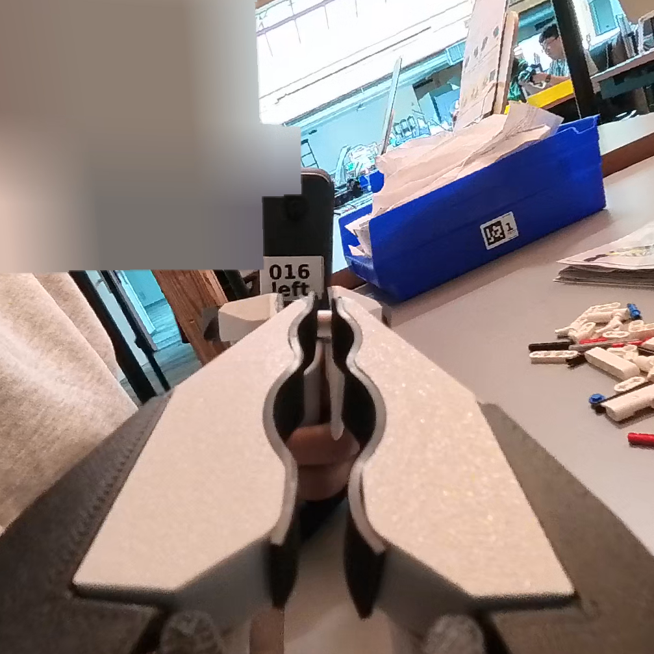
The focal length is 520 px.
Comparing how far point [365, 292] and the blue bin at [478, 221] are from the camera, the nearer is the blue bin at [478, 221].
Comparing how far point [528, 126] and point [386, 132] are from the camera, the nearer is point [528, 126].
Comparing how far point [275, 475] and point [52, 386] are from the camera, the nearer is point [275, 475].
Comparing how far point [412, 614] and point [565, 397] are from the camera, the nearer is point [412, 614].
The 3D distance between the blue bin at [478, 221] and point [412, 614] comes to 0.57 meters.
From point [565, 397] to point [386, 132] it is 2.38 meters.
